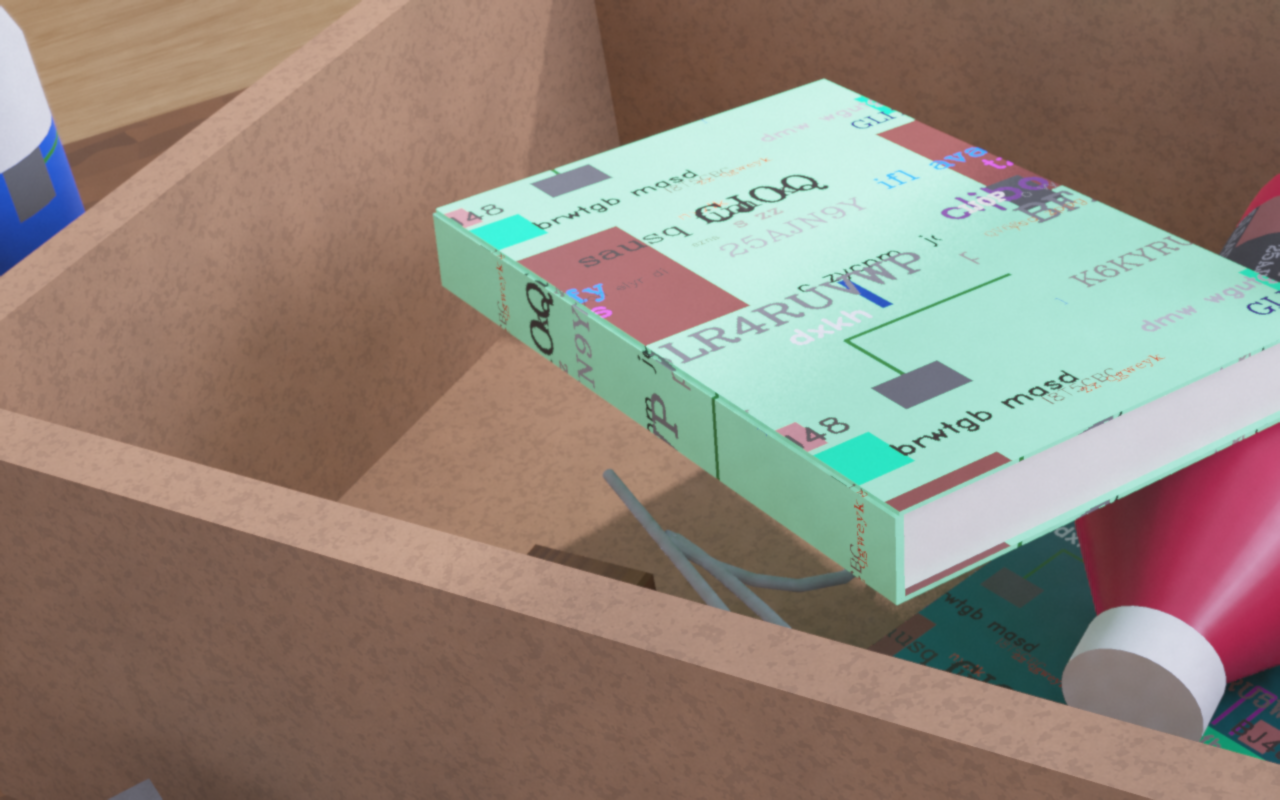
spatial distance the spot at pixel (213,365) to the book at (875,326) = 18.9 cm.
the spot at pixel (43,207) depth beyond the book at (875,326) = 12.2 cm.
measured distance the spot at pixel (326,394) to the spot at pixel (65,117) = 240.2 cm.
